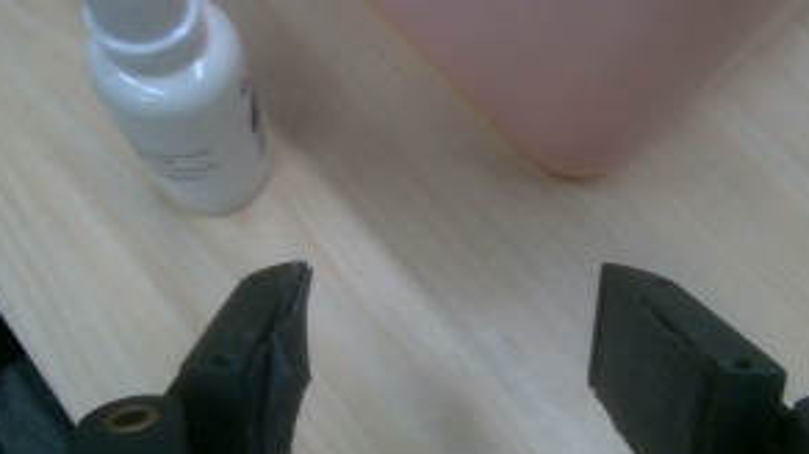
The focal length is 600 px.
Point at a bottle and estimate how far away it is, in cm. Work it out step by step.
Location: (175, 81)
Edge pixels: (96, 88), (243, 49)
Size in the image = √((243 − 96)² + (88 − 49)²) = 152 px
Actual size ≈ 2.9 cm
Depth = focal length × actual size ÷ size in the image = 600 × 2.9 ÷ 152 = 11.4 cm
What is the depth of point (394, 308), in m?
0.156
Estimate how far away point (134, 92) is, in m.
0.113
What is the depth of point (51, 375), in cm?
14.5
